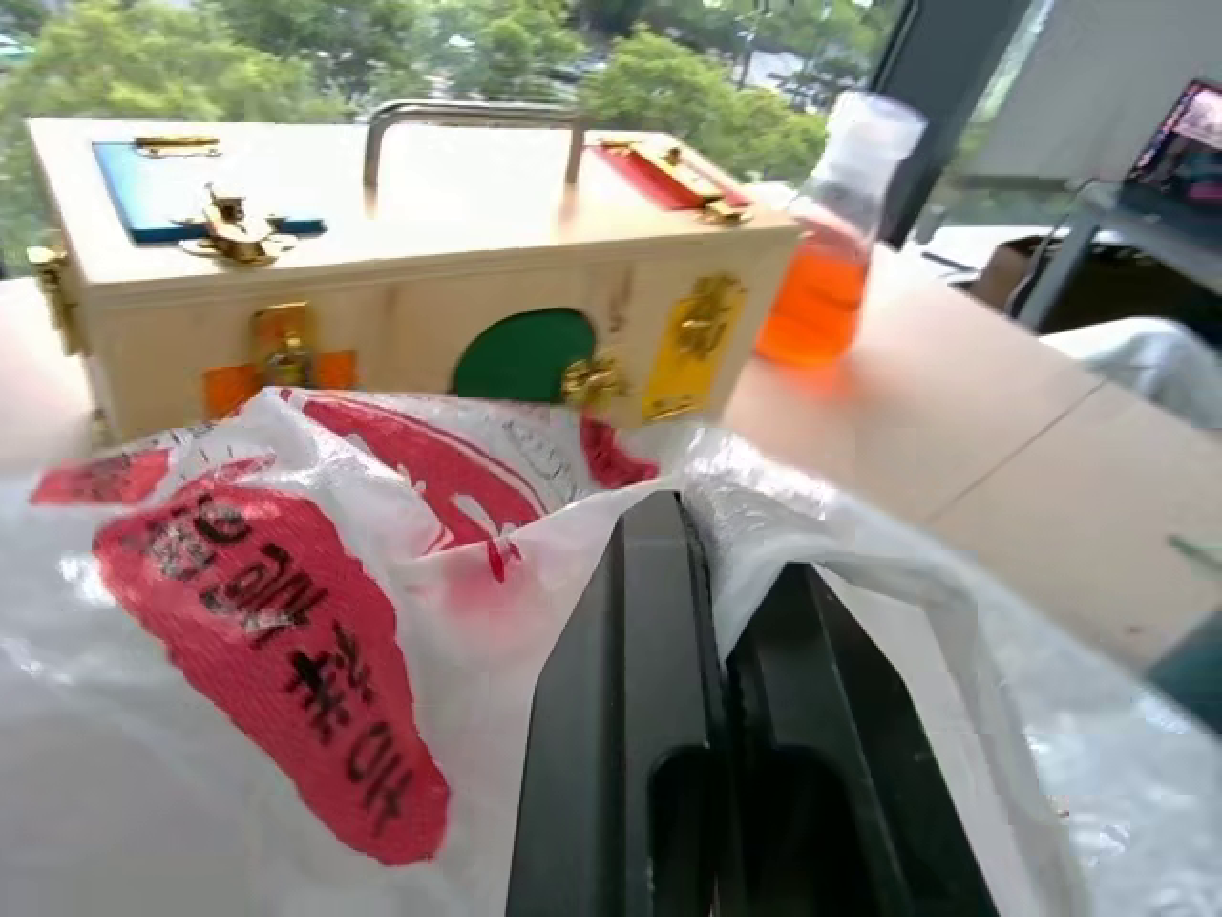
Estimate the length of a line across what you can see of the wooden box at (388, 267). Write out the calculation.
Physical span ~ 28.5 cm
Opposite edges: (43, 277), (789, 257)
Span in pixels = sqrt((789 - 43)**2 + (277 - 257)**2) = 746 px
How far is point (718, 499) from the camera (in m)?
0.088
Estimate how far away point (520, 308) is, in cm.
27.8
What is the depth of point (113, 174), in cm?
23.6
